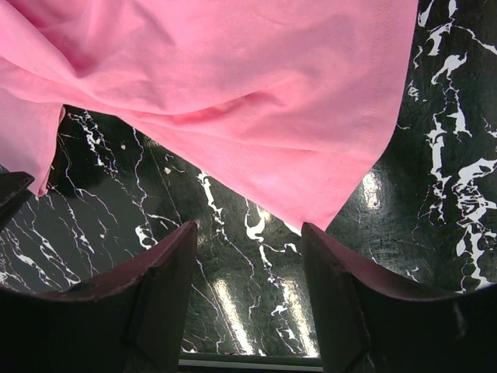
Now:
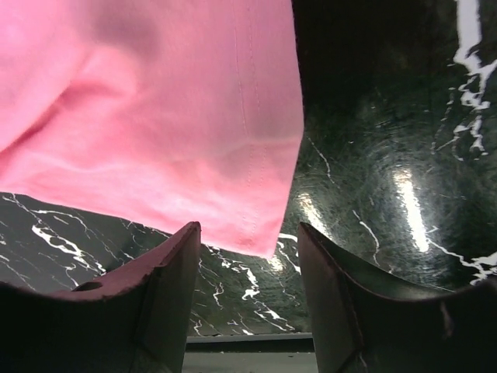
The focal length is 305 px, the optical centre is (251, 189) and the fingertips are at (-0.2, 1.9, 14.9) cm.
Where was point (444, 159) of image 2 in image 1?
[424, 223]
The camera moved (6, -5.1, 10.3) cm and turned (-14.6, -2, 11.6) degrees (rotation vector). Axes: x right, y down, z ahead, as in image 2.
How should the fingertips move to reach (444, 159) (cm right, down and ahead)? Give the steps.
Same point in image 1: (424, 223)
Lens distortion: small
Corrected for the turn = (424, 223) rotated by (14.6, 2, -11.6) degrees = (437, 107)
Shift in y = 107 - 159 = -52 px
Pixels from centre = 107 - 189 = -82 px
Depth = (focal length * move down - pixels from centre * move ahead) / shift = (305 * (-5.1) - (-82) * 10.3) / (-52) = (-1555.5 - (-844.6)) / (-52) = -710.9 / (-52) = 13.7 cm
Right of the camera = (x - centre x) * depth / focal length = (444 - 251) * 13.7 / 305 = 8.7 cm
Down from the camera = (y - centre y) * depth / focal length = (159 - 189) * 13.7 / 305 = -1.3 cm
Offset = (right, down, depth) - fingertips = (8.7, -1.3, 13.7) - (-0.2, 1.9, 14.9) = (8.9, -3.2, -1.2) cm
If I closed now, would that point be between the fingertips? no
